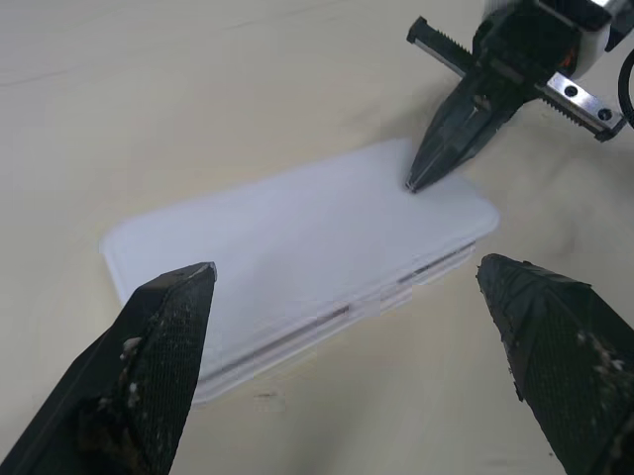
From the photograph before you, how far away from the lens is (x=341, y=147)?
0.269 metres

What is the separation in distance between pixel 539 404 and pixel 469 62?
20.4 cm

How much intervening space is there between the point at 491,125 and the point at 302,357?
6.11 inches

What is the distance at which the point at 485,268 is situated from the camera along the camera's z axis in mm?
101

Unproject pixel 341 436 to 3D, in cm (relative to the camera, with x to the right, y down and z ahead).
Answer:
(1.0, 8.8, 17.5)

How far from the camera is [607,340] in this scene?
6.2 cm

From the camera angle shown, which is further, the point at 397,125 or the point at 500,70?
the point at 397,125

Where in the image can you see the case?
(297, 257)

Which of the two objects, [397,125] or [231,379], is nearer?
[231,379]

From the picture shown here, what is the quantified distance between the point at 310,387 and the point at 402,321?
0.061 meters

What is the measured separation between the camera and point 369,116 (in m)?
0.299

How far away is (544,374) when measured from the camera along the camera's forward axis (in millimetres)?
75

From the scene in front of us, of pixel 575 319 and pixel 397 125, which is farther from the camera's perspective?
pixel 397 125

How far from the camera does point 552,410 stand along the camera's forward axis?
0.237ft

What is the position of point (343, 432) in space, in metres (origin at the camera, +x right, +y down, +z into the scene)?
(0.011, 0.087, 0.176)

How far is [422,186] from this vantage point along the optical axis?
0.220 metres

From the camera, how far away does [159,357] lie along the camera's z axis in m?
0.067
